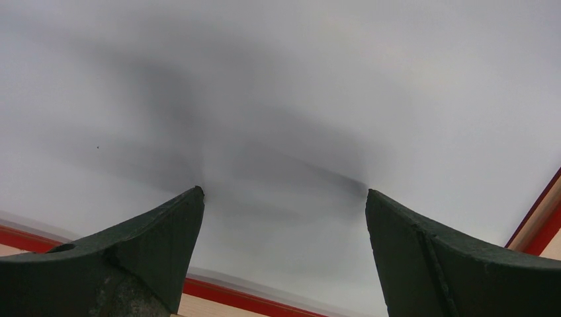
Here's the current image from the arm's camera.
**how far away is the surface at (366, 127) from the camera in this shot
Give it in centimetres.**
Depth: 14.2 centimetres.

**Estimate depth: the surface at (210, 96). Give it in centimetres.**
Depth: 13.6 centimetres.

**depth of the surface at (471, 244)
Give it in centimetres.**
About 8.0 centimetres from the camera.

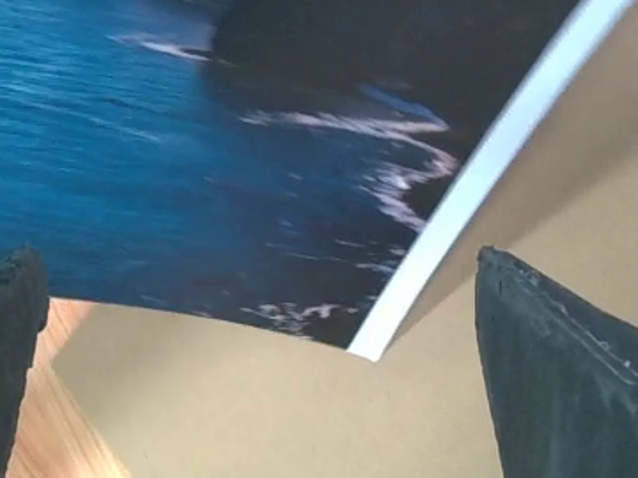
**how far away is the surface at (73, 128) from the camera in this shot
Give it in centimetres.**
Depth: 26.7 centimetres.

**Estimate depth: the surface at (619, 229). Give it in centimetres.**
Depth: 37.8 centimetres.

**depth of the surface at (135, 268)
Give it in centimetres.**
About 33.7 centimetres from the camera.

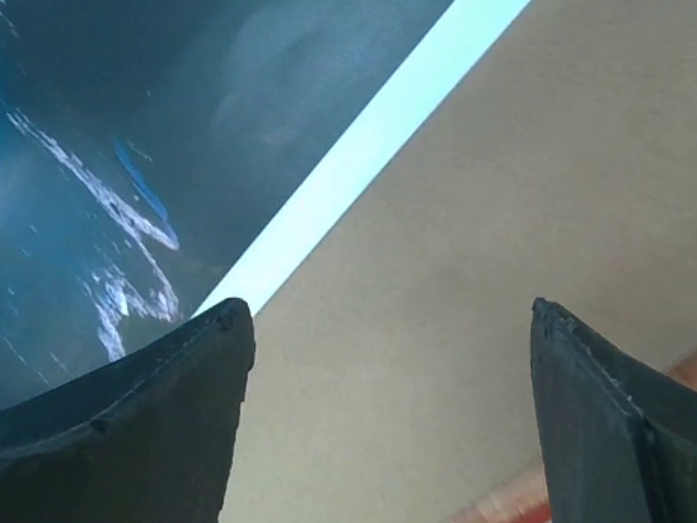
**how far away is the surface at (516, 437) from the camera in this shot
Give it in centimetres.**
Depth: 19.5 centimetres.

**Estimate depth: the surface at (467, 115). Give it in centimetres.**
Depth: 18.0 centimetres.

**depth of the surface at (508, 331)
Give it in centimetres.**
About 18.9 centimetres from the camera.

